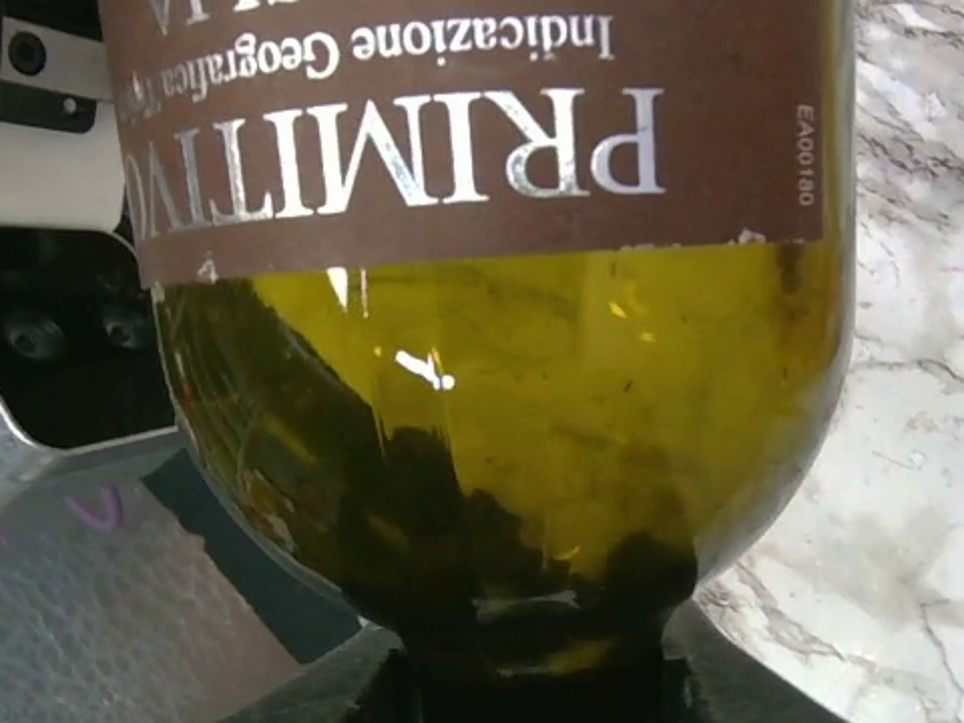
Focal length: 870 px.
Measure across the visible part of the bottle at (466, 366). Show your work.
Physical size ~ 7.4 cm
Opposite edges: (167, 366), (844, 366)
Size in the image = 844 - 167 = 677 px
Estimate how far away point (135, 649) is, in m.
0.526
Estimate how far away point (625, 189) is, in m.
0.077
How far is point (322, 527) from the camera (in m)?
0.090
